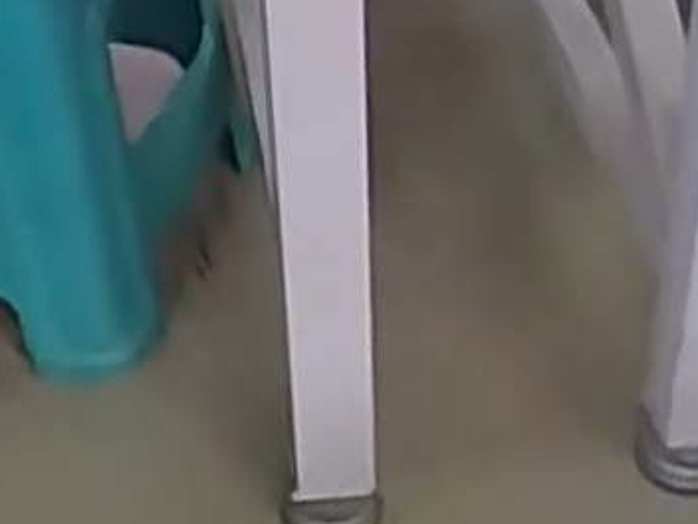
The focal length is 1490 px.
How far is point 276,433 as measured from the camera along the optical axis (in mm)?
836

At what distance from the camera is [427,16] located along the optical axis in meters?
1.218

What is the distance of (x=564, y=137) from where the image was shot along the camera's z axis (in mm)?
1048

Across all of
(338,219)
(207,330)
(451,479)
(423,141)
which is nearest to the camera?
(338,219)

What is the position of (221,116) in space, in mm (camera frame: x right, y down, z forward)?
(-86, -98, 1001)

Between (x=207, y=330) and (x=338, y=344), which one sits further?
(x=207, y=330)

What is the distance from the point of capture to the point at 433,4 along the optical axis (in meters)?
1.219

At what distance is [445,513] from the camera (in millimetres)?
814

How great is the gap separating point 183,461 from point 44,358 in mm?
113

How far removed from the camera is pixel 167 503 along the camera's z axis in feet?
2.726

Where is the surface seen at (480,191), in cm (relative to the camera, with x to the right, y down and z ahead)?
(9.4, -5.1, 108.7)

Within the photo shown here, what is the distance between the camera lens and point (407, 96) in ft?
3.896

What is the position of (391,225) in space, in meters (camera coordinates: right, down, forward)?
(0.031, -0.028, 1.120)

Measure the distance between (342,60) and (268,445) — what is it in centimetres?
28.4

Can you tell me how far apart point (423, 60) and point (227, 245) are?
24.3 cm

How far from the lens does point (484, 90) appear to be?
1132 mm

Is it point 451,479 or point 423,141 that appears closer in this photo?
point 451,479

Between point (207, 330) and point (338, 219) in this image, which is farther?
point (207, 330)

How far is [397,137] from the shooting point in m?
1.181

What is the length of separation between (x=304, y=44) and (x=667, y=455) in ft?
1.117

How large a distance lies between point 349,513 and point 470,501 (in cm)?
7.0

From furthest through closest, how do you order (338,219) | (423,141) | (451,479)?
(423,141) → (451,479) → (338,219)

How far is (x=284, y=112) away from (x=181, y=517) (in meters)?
0.284
